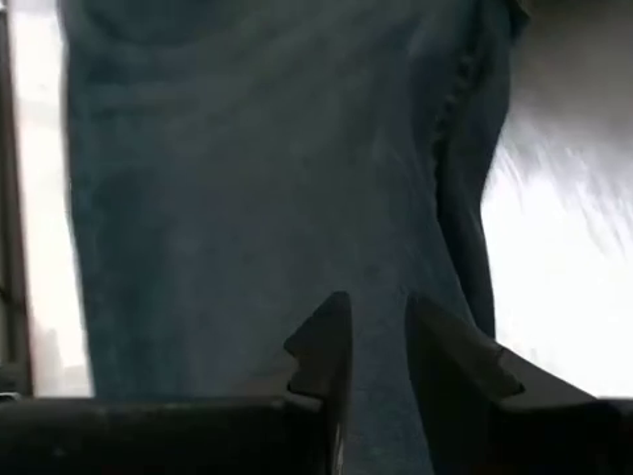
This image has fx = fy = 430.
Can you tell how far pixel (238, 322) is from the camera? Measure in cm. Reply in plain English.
Pixel (238, 322) is at a depth of 22.3cm.
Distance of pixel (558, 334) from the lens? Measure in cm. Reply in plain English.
Pixel (558, 334) sits 19.3cm from the camera.
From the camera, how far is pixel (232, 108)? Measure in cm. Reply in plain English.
The scene depth at pixel (232, 108) is 25.5cm.
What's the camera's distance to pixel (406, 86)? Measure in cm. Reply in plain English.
From the viewpoint of this photo, pixel (406, 86) is 22.0cm away.
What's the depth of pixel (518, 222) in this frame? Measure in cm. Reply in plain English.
Pixel (518, 222) lies at roughly 21.2cm from the camera.
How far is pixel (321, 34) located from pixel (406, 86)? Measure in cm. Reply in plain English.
Pixel (321, 34) and pixel (406, 86) sit about 6.5cm from each other.
